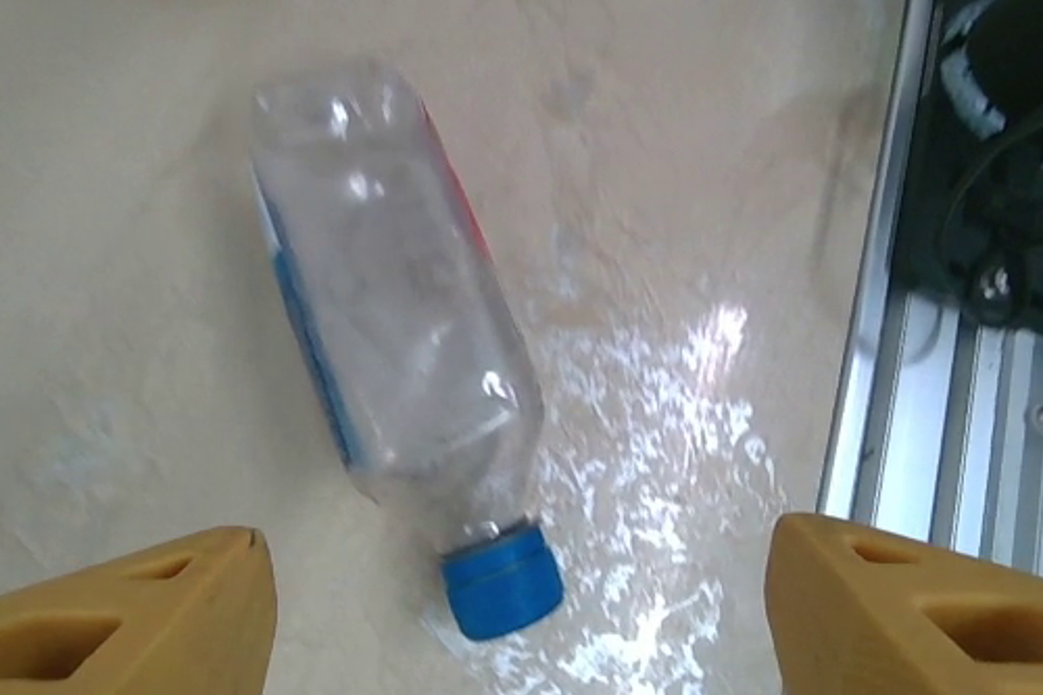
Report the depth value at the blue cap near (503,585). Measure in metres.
Estimated at 0.208 metres.

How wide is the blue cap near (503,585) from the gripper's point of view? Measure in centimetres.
Looks like 2.9 centimetres.

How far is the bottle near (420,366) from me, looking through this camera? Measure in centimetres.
That's 21.4 centimetres.

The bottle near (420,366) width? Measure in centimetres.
Roughly 5.4 centimetres.

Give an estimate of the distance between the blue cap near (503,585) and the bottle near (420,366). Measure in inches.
Approximately 2.4 inches.

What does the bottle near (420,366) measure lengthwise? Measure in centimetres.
16.5 centimetres.

